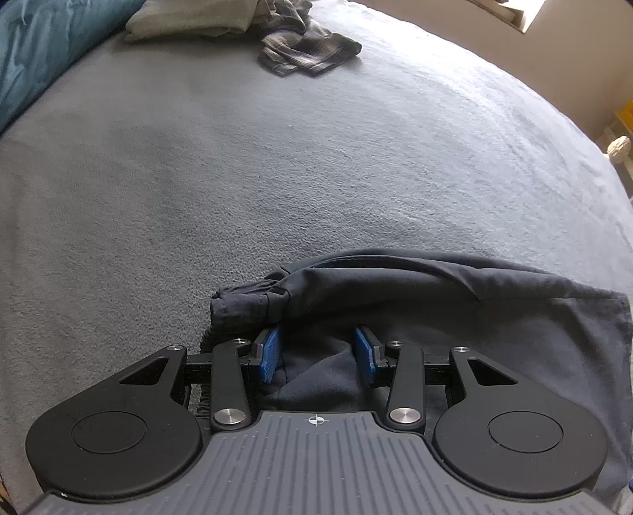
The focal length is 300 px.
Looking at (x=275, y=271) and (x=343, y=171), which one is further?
(x=343, y=171)

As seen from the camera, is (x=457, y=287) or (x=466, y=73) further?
(x=466, y=73)

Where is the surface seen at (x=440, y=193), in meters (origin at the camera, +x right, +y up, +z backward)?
(0.101, 0.062, -0.228)

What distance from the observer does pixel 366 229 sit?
0.193 metres

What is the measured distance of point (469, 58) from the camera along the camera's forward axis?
18.82 inches

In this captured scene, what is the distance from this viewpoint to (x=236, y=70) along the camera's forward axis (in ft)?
0.816

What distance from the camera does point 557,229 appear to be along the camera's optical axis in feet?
0.864

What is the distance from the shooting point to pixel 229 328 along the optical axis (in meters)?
0.125

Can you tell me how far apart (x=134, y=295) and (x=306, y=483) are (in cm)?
14.2

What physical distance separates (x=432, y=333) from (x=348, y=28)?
493mm

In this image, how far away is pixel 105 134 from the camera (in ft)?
0.597

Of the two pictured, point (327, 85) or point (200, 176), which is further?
point (327, 85)

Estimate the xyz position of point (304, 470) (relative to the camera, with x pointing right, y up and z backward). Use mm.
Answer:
(-3, -39, -47)

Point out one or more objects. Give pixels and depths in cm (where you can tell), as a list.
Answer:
- plaid garment (309, 49): 28.3 cm
- grey blanket (276, 178): 19.6 cm
- dark navy garment (454, 300): 16.9 cm
- teal cover (35, 52)

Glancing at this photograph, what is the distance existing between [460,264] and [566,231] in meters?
0.239

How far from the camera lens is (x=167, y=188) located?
17.3cm

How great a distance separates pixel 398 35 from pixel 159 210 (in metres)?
0.542

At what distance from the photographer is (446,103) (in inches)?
12.35
